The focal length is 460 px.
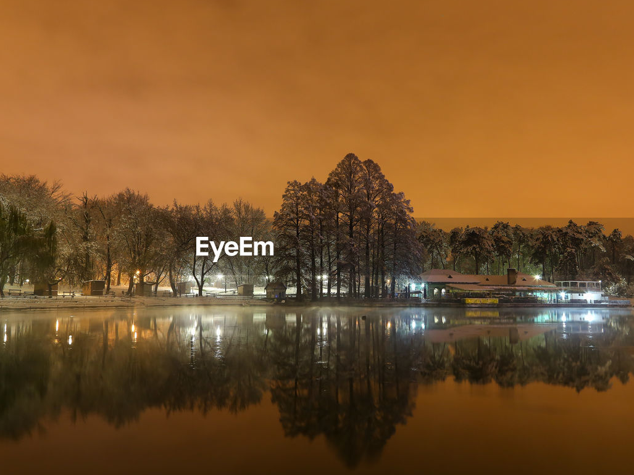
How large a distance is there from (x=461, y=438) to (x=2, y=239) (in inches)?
2196

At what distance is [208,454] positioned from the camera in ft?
35.6

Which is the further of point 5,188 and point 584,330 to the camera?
point 5,188

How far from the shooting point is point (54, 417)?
12862 millimetres

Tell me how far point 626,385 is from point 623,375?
83.2 inches

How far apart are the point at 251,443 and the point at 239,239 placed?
66.9 metres

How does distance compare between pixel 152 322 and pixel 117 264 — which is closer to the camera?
pixel 152 322

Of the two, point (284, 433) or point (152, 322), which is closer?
point (284, 433)

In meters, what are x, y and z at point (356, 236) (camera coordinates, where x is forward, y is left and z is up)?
(66.36, -5.67, 0.10)

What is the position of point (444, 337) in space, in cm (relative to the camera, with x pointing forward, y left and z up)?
(3243, -897, -705)

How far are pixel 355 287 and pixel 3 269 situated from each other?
49132 mm

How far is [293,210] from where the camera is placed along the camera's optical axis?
2419 inches

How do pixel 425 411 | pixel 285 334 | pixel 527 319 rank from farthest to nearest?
pixel 527 319, pixel 285 334, pixel 425 411

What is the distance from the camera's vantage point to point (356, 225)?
65.9m

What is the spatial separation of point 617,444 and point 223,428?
417 inches

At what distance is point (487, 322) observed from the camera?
44.8 m

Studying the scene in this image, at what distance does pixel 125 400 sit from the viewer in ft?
47.9

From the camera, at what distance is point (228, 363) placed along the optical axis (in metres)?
20.9

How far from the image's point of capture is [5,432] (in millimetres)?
11653

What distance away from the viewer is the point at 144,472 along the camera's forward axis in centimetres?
972

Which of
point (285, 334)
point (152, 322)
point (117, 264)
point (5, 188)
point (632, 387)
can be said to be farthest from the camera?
point (117, 264)

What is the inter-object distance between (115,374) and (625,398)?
1920 cm

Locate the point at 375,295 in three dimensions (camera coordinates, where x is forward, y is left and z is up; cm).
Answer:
(6745, -858, -863)
